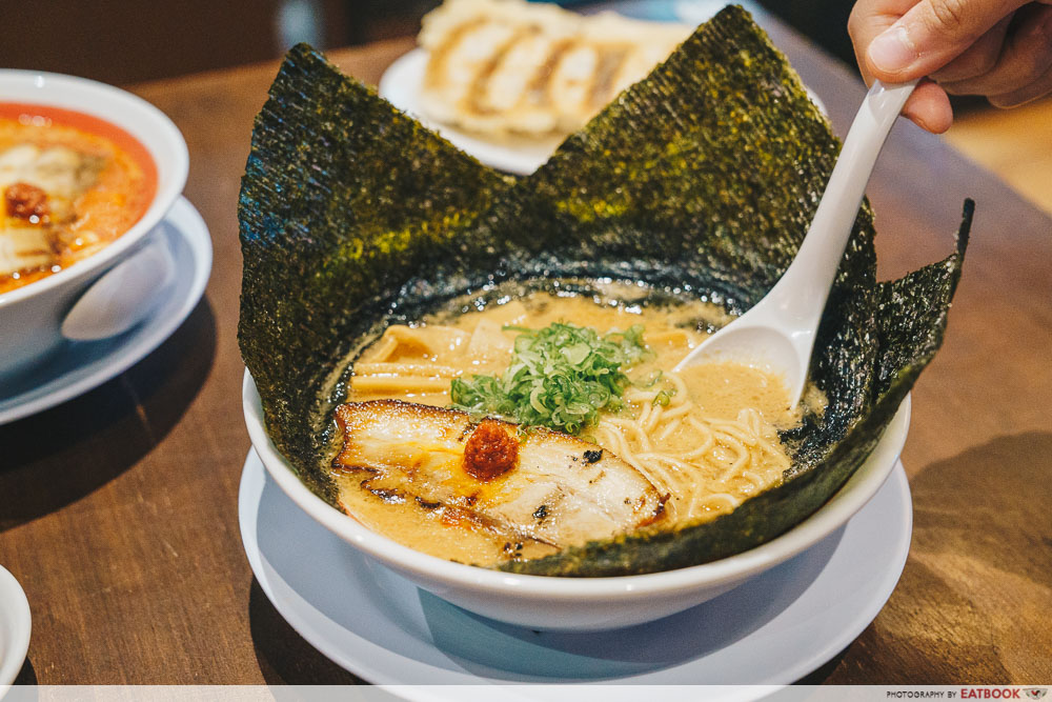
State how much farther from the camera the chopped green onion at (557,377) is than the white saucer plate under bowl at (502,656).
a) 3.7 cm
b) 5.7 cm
b)
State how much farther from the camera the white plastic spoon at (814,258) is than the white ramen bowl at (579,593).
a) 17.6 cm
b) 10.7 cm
b)
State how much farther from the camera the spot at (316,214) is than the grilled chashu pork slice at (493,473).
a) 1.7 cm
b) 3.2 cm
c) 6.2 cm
c)
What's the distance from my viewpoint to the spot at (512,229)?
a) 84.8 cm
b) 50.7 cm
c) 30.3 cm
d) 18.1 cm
b)
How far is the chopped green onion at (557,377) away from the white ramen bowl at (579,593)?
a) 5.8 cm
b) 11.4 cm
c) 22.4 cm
b)
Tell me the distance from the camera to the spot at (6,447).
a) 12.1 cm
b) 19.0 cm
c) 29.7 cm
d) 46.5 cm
d)
